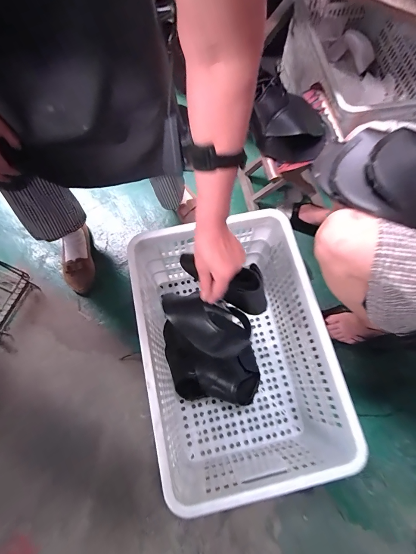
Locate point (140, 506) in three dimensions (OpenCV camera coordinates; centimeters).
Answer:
(-16.3, 55.0, 74.5)

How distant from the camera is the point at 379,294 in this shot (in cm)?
51.0

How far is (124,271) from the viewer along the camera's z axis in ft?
3.10

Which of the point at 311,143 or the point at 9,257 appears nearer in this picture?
the point at 311,143

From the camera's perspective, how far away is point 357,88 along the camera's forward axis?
43.85 inches

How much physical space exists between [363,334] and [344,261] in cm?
37.6

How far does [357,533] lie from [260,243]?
2.428ft

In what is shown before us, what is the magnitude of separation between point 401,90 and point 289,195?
504mm

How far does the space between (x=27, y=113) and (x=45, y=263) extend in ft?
1.84

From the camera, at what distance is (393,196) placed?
0.49 m

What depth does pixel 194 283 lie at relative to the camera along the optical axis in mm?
919

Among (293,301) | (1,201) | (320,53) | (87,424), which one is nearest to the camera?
(293,301)

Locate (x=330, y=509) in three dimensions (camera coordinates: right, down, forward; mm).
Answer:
(301, 571, 762)

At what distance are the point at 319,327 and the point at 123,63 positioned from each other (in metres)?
0.55

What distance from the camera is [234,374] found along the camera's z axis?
0.76 m

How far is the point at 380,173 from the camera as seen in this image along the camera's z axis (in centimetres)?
48.7

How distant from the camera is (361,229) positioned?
47.7 cm

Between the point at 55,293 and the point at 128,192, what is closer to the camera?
the point at 55,293

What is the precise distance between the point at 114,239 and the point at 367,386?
84.0 cm

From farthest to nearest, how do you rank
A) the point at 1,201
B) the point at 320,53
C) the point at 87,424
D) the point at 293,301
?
the point at 1,201
the point at 320,53
the point at 87,424
the point at 293,301

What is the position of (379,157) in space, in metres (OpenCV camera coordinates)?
(0.269, -0.188, 0.489)

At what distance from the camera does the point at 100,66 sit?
43.4 centimetres

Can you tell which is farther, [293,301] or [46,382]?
[46,382]
